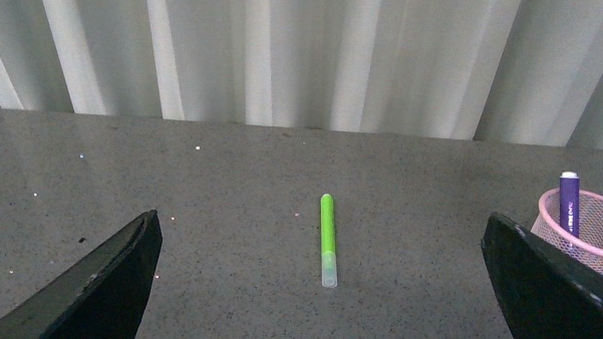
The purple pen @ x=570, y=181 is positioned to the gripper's right.
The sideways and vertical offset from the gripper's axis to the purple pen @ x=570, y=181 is 10.7 inches to the right and 6.1 inches down.
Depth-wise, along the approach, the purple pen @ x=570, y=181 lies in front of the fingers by 9.4 inches.
